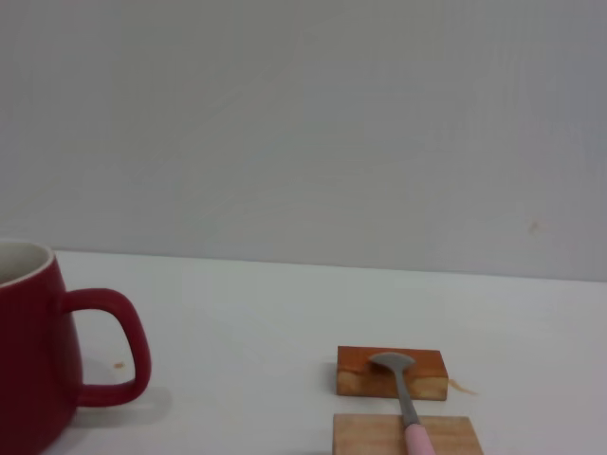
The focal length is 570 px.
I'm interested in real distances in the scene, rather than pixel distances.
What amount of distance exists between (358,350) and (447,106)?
214mm

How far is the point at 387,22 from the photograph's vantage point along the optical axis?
0.428 meters

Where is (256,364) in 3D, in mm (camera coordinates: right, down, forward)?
(-32, 83, 350)

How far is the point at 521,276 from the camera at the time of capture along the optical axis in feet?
1.623

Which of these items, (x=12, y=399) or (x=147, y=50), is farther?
(x=147, y=50)

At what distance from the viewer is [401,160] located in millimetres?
465

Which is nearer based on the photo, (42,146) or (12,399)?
(12,399)

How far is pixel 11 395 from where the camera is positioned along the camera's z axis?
0.791ft

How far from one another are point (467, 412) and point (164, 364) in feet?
0.578

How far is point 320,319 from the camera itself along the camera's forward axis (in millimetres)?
409

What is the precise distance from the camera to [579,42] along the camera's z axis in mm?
421

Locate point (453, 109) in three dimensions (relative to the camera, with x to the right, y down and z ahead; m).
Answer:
(0.111, -0.092, 0.447)

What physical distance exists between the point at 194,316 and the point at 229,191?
125 millimetres

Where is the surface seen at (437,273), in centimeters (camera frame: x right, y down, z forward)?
(11.1, 3.9, 50.2)

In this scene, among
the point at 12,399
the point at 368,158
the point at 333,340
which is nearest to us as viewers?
the point at 12,399

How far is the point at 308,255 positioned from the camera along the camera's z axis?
19.93 inches

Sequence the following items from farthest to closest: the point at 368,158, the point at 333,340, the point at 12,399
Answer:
the point at 368,158 → the point at 333,340 → the point at 12,399

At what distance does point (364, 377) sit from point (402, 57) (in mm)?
247

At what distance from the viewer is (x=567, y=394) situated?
328 mm

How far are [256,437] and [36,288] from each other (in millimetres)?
124

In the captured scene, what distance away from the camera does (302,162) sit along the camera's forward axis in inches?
18.68

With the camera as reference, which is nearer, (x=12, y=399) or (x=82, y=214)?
(x=12, y=399)

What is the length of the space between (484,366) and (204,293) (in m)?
0.213
